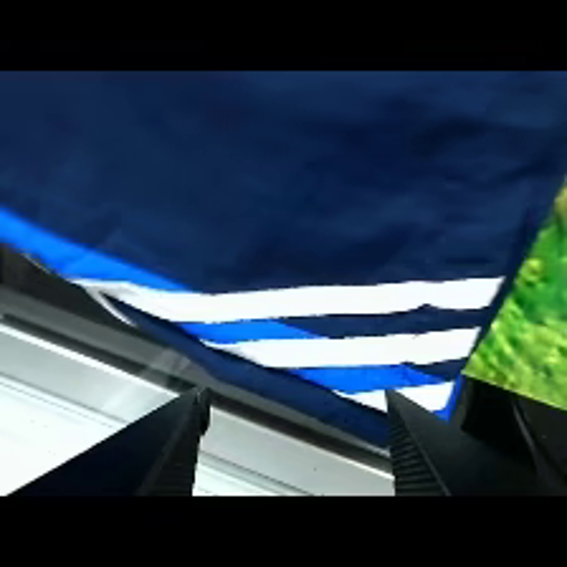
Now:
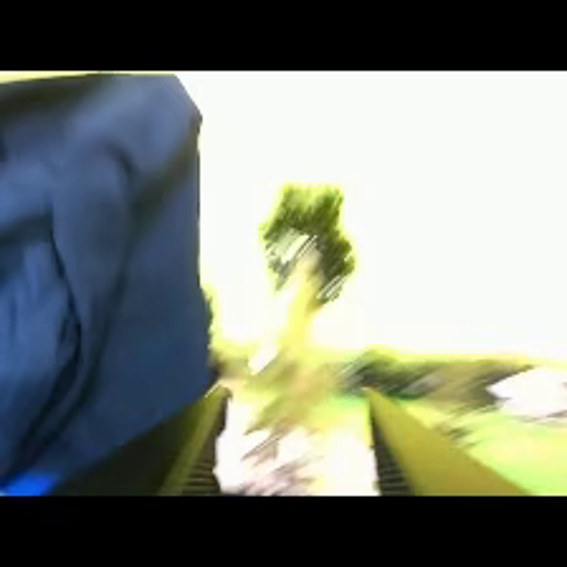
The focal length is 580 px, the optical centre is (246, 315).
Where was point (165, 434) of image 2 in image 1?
on the gripper
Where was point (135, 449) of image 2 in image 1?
on the gripper
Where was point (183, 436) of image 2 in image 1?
on the gripper
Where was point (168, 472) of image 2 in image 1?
on the gripper
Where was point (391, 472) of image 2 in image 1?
on the gripper
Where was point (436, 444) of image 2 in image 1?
on the gripper
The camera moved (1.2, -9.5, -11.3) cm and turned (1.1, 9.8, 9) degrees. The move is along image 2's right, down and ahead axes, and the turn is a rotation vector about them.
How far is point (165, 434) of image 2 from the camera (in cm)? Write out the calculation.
Match in image 1: it moves with the camera, so can't triangulate
Estimated depth ≈ 13.0 cm
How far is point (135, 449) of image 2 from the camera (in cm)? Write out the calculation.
Match in image 1: it moves with the camera, so can't triangulate
Estimated depth ≈ 12.2 cm
